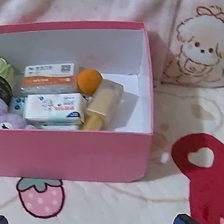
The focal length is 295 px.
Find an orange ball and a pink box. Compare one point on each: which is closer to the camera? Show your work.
Orange ball: pixel (89, 80), depth ≈ 43.4 cm
Pink box: pixel (38, 156), depth ≈ 33.6 cm
Comparison: 33.6 < 43.4
Answer: pink box
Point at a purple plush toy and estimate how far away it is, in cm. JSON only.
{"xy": [4, 119], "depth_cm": 37.7}
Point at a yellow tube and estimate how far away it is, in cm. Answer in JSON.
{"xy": [102, 108], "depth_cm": 40.5}
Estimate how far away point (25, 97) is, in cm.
44.7
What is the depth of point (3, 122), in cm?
37.5
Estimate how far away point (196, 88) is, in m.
0.459
